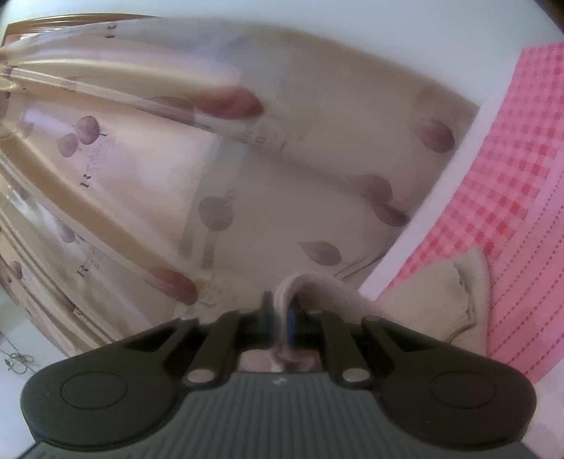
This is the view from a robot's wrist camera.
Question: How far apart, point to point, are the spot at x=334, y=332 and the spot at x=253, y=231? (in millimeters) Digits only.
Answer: 454

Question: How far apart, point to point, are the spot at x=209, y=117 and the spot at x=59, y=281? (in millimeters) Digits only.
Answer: 850

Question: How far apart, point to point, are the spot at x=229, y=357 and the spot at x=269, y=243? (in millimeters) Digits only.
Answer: 465

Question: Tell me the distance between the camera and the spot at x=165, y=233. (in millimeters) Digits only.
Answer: 574

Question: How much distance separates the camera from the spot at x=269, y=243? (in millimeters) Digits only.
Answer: 528

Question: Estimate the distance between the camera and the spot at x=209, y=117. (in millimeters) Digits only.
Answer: 385

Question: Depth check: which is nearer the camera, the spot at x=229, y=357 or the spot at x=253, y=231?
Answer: spot at x=229, y=357

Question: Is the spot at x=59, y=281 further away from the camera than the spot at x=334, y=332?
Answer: Yes

